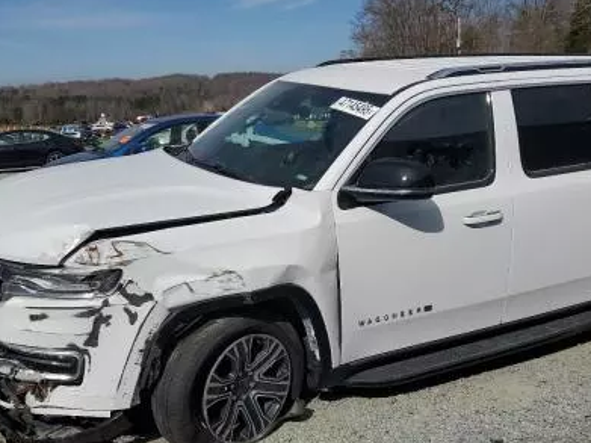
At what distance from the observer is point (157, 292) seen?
344cm

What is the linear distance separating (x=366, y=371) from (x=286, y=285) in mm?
725

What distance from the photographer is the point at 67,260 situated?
3354 millimetres

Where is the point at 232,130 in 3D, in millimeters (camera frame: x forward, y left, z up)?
(4940, 394, 563)

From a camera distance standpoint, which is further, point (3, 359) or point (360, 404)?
point (360, 404)

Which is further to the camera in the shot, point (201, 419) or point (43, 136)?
point (43, 136)

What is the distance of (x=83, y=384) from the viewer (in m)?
3.43

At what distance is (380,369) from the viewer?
4.05 meters

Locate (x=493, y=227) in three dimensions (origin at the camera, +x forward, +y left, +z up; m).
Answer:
(4.23, -1.08, -0.03)

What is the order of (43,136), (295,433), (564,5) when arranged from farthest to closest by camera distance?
(564,5), (43,136), (295,433)

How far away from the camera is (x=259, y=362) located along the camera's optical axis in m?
3.79

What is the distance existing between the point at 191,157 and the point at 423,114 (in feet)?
4.79

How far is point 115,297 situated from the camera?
11.1 feet

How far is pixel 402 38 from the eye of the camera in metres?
50.8

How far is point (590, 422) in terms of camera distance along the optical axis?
405 cm

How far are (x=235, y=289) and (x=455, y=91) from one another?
65.7 inches

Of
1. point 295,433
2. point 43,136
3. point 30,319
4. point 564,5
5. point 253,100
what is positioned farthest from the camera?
point 564,5

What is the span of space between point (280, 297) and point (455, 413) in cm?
127

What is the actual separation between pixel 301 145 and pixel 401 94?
596mm

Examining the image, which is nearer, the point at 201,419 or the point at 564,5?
the point at 201,419

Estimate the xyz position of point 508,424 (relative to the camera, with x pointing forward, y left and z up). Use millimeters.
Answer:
(4046, -1136, -1078)

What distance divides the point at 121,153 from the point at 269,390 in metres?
8.11

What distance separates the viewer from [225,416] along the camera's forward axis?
3758 millimetres
